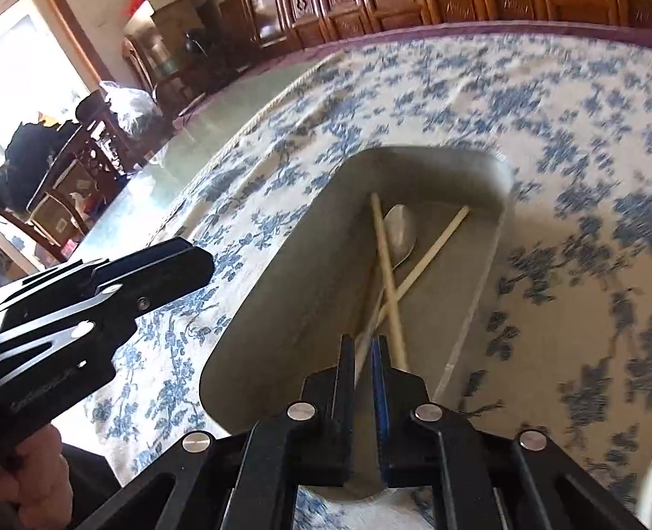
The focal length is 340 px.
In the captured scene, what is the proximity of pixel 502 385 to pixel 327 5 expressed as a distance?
157.9 centimetres

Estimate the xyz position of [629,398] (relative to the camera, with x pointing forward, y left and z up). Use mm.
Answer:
(109, -154, -70)

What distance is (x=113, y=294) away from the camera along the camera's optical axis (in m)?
0.104

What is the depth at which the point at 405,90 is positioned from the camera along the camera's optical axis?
0.399 metres

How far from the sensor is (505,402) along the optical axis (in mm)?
145

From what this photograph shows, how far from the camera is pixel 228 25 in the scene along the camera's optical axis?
5.005 ft

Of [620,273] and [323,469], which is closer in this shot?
[323,469]

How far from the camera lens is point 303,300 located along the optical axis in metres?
0.225

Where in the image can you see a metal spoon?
[402,234]

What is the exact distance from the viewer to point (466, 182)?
8.30 inches

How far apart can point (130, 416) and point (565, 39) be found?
30.82 inches

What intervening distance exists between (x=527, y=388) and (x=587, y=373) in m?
0.035

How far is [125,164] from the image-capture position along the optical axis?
49.66 inches

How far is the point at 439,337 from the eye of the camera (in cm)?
18.3

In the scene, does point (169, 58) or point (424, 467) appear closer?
point (424, 467)

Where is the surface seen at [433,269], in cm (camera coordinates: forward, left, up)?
(21.2, -7.0, -0.3)

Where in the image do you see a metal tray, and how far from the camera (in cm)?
(275, 311), 20.6 cm

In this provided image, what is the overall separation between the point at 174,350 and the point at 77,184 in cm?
119.8

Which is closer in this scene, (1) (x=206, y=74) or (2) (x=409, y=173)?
(2) (x=409, y=173)
